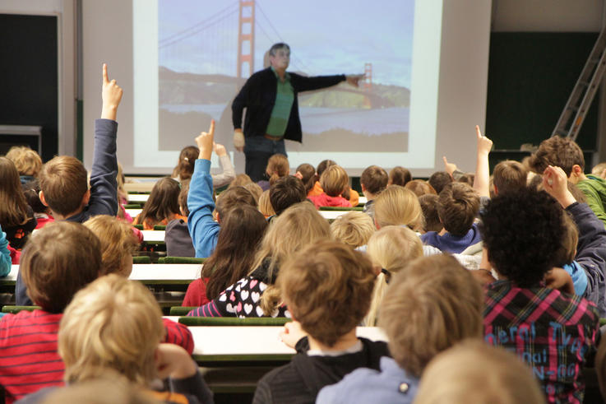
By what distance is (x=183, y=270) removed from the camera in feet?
8.11

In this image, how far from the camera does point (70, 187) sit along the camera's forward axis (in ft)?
8.28

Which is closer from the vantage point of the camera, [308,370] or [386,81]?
[308,370]

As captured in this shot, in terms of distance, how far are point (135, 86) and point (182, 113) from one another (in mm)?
623

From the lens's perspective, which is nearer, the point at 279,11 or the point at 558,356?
the point at 558,356

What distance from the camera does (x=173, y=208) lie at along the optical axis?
3779 millimetres

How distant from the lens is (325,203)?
4.65m

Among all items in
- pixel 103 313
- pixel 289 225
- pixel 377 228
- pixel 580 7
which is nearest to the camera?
pixel 103 313

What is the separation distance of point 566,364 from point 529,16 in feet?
26.8

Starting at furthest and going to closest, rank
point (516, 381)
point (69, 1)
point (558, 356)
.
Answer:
1. point (69, 1)
2. point (558, 356)
3. point (516, 381)

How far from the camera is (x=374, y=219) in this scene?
130 inches

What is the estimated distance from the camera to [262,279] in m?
1.97

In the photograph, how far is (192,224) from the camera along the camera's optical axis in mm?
2791

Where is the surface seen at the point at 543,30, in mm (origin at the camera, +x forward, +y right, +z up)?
(8570, 3459, 2456)

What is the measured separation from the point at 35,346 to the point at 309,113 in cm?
629

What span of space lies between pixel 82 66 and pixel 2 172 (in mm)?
4574

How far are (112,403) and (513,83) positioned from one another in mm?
8784

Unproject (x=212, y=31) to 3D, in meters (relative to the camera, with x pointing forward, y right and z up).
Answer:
(7.02, -1.06, 2.00)

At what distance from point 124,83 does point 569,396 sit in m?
6.26

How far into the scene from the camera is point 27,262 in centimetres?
148

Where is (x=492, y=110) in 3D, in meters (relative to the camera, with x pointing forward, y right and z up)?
(8.62, 2.74, 1.32)

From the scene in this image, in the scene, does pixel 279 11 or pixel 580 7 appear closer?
pixel 279 11

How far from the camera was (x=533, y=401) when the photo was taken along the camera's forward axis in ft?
2.26
